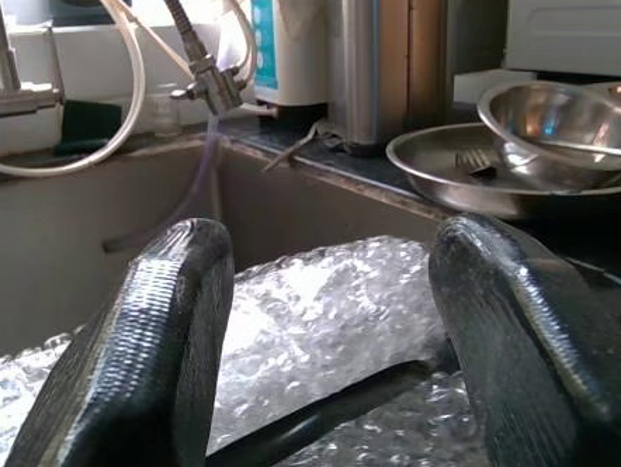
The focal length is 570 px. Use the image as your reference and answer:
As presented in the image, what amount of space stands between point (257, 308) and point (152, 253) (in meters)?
0.123

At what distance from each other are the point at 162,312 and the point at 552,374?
0.044m

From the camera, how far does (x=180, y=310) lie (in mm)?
68

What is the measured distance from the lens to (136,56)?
0.612m

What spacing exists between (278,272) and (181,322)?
152 millimetres

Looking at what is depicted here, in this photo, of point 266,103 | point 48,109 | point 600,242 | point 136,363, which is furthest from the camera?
point 266,103

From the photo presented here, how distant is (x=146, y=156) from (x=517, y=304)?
0.581m

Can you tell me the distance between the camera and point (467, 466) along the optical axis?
0.188m

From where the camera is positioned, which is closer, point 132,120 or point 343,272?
point 343,272

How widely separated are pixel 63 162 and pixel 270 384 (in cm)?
46.9

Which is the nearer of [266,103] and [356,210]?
[356,210]

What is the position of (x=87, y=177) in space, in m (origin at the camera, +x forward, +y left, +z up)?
(0.579, 0.231, 0.058)

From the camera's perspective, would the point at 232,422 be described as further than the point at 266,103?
No

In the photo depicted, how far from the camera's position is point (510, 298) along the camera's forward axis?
0.072 metres

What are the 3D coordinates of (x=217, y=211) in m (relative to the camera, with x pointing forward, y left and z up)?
(0.672, 0.111, 0.027)

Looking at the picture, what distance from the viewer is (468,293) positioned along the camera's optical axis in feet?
0.289

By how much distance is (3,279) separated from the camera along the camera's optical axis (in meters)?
0.562

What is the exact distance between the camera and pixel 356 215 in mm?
468

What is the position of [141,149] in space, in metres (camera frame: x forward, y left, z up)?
(0.607, 0.184, 0.091)

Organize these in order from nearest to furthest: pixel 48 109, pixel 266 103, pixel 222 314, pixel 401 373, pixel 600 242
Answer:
pixel 222 314, pixel 401 373, pixel 600 242, pixel 48 109, pixel 266 103

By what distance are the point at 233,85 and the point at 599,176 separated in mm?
321

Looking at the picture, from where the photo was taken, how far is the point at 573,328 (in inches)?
2.54

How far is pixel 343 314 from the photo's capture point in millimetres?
204
